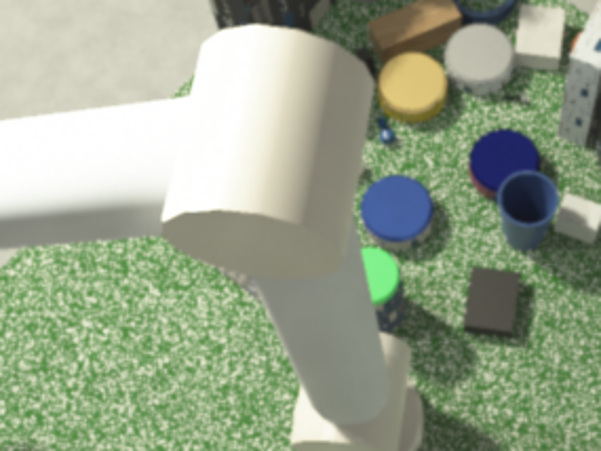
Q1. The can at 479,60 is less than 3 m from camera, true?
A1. yes

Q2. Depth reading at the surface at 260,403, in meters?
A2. 1.40 m

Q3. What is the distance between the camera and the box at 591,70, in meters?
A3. 1.31 m

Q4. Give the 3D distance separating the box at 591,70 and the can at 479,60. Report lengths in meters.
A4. 0.21 m

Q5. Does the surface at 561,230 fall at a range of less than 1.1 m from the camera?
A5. no

